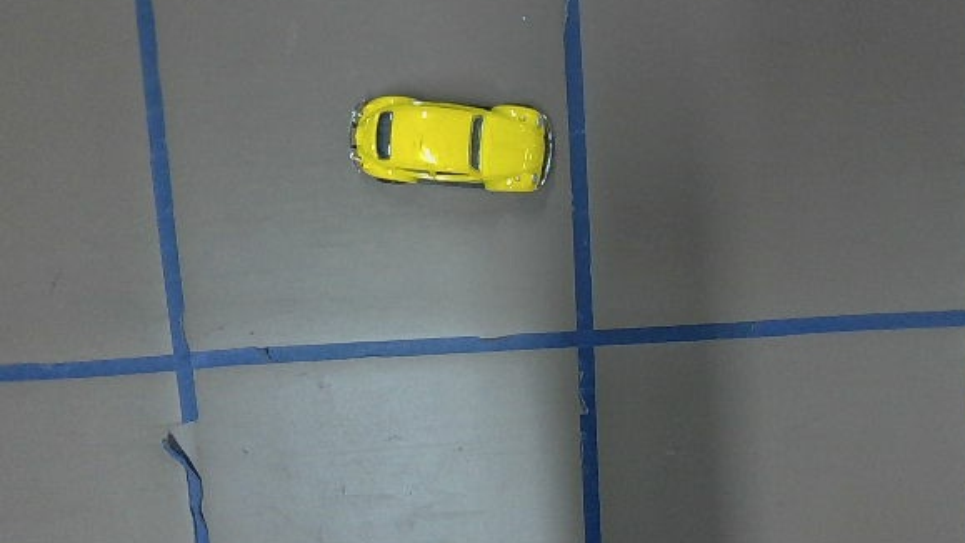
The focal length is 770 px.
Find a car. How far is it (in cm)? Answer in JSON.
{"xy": [409, 140], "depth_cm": 42.1}
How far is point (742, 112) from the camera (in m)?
0.45
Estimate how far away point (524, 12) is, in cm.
44.1
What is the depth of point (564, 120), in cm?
45.0
